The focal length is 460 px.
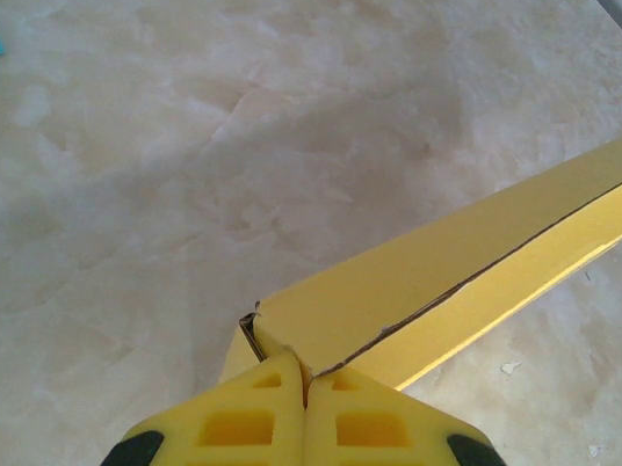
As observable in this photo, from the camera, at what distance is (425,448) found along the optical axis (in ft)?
0.203

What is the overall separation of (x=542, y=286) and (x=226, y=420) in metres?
0.096

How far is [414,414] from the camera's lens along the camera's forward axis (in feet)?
0.231

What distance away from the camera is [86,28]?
10.12 inches

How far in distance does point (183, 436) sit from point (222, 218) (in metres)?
0.190

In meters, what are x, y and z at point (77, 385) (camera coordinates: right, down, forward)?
(-0.100, 0.065, 0.194)

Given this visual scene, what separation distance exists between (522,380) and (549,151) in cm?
20.0

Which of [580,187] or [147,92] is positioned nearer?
[580,187]

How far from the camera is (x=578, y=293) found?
13.06 inches

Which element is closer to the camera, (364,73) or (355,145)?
(355,145)

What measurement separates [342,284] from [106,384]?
14.2cm

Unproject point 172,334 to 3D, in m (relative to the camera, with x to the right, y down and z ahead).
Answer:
(-0.066, 0.048, 0.216)

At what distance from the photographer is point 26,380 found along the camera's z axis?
187 mm

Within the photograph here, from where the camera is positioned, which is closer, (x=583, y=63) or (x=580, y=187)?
(x=580, y=187)

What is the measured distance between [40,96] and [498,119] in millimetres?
327

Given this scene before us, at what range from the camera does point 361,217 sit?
0.930ft

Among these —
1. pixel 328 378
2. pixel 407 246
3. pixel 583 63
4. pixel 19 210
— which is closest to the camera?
pixel 328 378

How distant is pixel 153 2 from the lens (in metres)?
0.282

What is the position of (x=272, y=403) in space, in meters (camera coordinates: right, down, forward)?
(-0.006, 0.027, 0.073)

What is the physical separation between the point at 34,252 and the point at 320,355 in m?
0.175

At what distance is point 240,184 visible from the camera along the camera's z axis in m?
0.259

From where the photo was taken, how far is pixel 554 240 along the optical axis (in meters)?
0.129

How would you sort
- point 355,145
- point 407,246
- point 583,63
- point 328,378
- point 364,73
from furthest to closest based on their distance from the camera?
point 583,63 > point 364,73 > point 355,145 > point 407,246 > point 328,378
